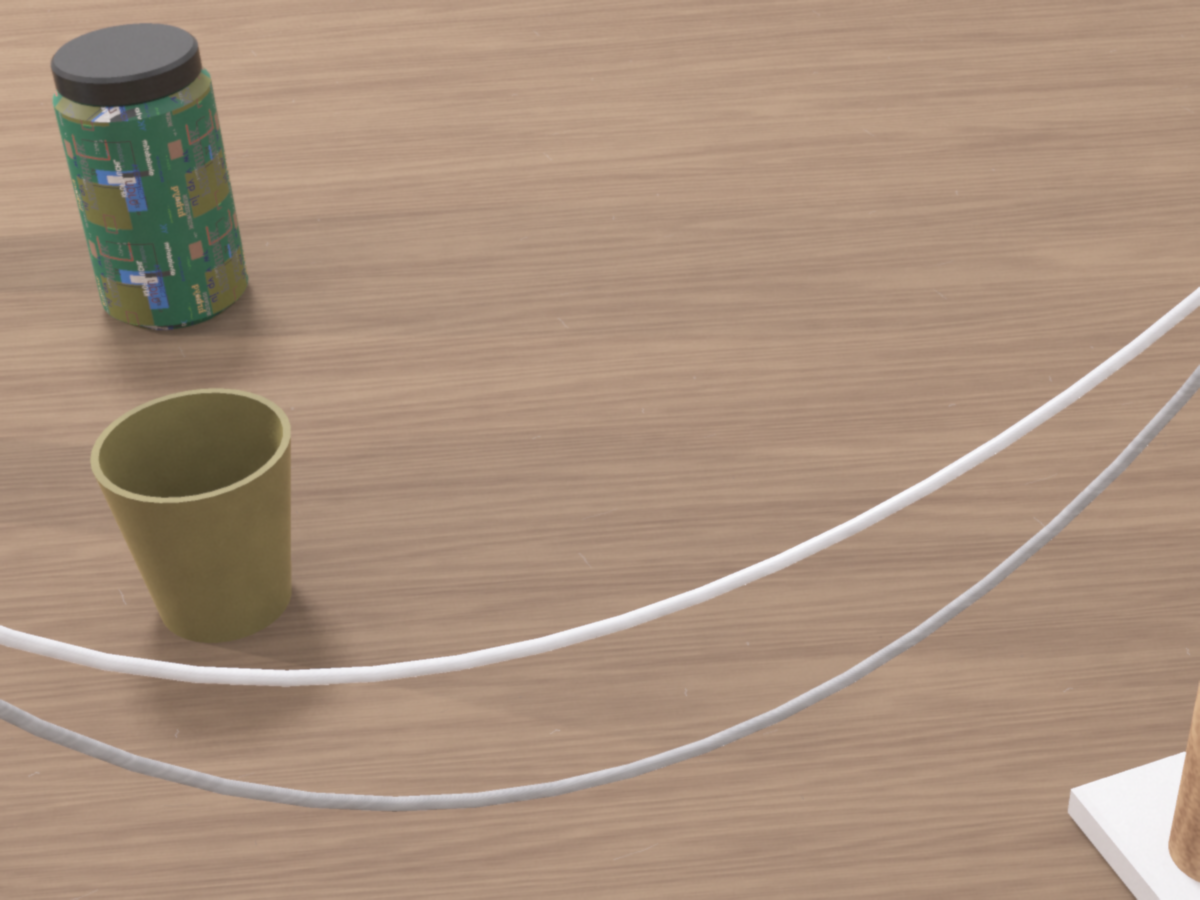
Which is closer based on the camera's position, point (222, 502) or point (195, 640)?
point (222, 502)

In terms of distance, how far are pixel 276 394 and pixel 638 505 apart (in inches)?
7.80

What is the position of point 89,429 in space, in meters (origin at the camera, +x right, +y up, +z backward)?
(-0.239, 0.010, -0.833)

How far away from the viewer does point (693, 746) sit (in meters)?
0.46

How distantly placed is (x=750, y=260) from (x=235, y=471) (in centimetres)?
32.8

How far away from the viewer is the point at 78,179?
0.86m

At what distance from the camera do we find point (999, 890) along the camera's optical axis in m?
0.58

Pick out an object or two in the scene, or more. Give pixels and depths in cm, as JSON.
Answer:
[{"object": "jar", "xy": [149, 174], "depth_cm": 84.9}]

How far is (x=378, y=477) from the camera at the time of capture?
790 mm

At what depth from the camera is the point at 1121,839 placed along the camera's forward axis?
579mm

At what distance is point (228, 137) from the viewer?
3.575 ft

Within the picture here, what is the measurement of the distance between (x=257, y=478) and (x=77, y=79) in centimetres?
27.4

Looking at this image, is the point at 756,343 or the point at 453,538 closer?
the point at 453,538

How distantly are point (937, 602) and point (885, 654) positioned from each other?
9.66 inches

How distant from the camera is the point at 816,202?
0.98 metres

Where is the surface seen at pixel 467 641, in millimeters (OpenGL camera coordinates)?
(-52, -75, -697)

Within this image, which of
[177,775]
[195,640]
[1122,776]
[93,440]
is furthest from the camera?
[93,440]

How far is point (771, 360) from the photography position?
0.85 meters
